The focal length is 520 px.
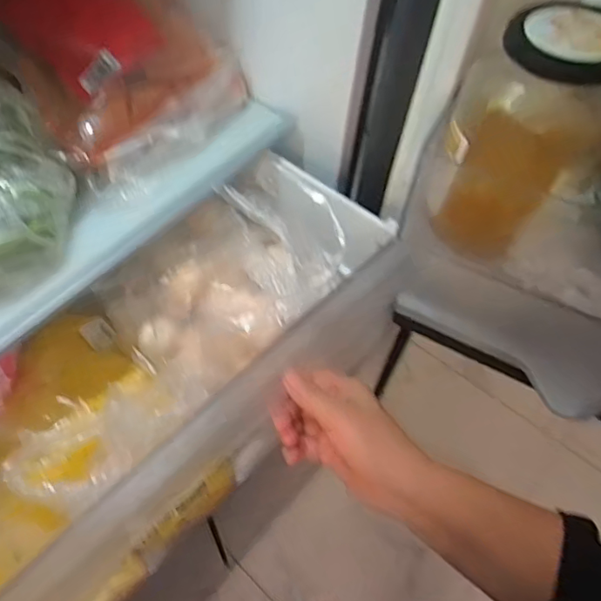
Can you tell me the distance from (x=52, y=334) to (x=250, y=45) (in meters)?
0.376

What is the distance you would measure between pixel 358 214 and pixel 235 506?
4.260 ft

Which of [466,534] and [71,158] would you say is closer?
[466,534]

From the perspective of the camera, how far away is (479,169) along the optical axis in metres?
0.365

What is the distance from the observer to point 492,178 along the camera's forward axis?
0.364 m

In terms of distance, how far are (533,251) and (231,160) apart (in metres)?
0.301

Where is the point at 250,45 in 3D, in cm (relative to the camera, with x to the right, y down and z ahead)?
(-5.2, -25.7, 51.5)

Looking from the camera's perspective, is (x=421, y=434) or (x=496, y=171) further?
(x=421, y=434)

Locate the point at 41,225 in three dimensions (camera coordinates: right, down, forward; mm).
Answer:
(-220, -64, 413)

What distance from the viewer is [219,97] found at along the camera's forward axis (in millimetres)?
513

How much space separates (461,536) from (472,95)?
29.0cm

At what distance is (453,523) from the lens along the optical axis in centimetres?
37.7

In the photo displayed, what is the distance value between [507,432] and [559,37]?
1.407 m

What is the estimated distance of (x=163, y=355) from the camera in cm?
50.2

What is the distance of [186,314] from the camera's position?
19.74 inches

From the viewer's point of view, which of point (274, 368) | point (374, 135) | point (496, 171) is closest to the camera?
point (496, 171)

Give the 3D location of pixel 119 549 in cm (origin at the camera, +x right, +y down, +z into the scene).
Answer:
(-13.2, 17.9, 37.1)

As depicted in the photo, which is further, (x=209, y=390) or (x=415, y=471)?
(x=209, y=390)

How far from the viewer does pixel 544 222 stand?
372mm

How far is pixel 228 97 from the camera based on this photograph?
528 millimetres

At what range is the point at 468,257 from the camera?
1.395 feet

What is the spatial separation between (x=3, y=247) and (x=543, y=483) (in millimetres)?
1545

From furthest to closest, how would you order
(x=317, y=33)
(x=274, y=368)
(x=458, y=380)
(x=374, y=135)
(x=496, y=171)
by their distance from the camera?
(x=458, y=380) > (x=374, y=135) > (x=317, y=33) > (x=274, y=368) > (x=496, y=171)
